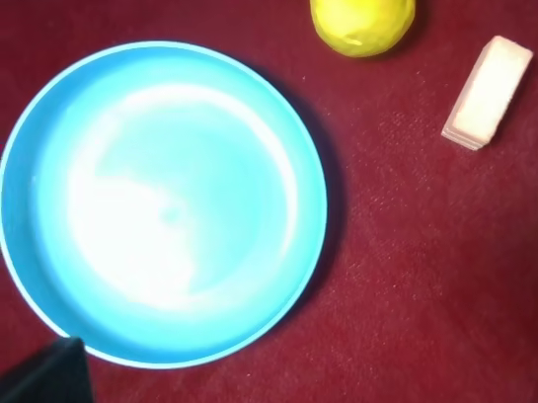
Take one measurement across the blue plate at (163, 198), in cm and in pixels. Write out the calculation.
Physical size ≈ 20.8 cm
Edges: (164, 41), (164, 368)
Apparent size = 368 − 41 = 327 px
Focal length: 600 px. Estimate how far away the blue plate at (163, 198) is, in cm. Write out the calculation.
Distance = focal length × physical size / apparent size = 600 × 20.8 / 327 = 38.2 cm
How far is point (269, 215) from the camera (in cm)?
41.1
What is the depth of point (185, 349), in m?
0.403
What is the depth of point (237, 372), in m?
0.417
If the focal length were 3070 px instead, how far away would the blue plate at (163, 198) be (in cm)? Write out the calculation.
Distance = focal length × physical size / apparent size = 3070 × 20.8 / 327 = 195.3 cm
